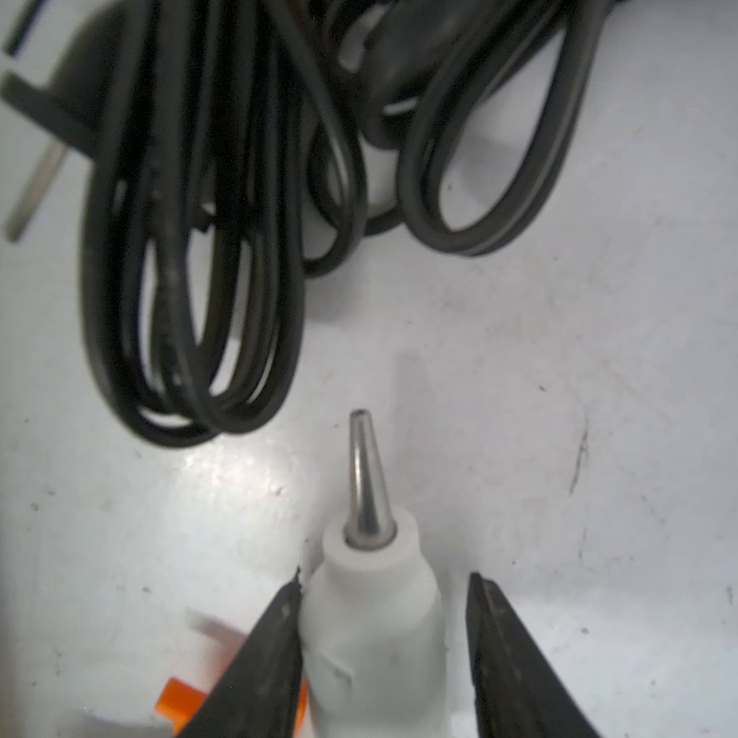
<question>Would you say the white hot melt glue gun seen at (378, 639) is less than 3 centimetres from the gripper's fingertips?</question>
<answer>Yes</answer>
